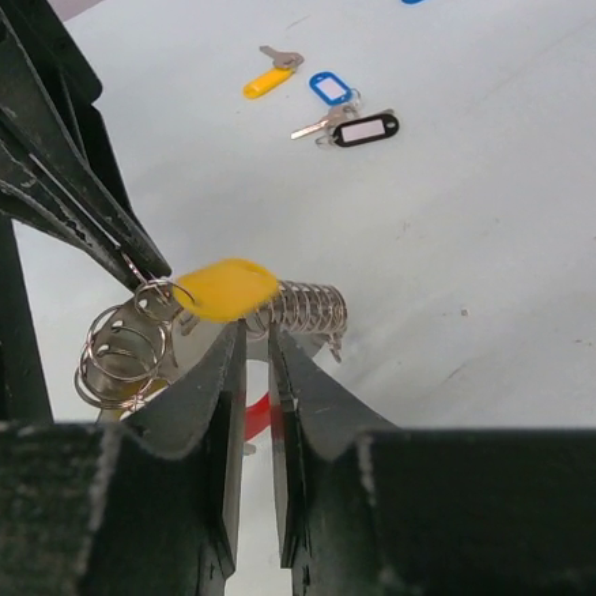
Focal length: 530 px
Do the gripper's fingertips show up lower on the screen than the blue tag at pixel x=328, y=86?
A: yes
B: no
A
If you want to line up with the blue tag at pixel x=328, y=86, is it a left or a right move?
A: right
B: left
A
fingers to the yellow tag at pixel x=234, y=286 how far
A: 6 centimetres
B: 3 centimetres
B
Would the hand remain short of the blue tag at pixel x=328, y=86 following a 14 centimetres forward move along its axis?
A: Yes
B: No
A
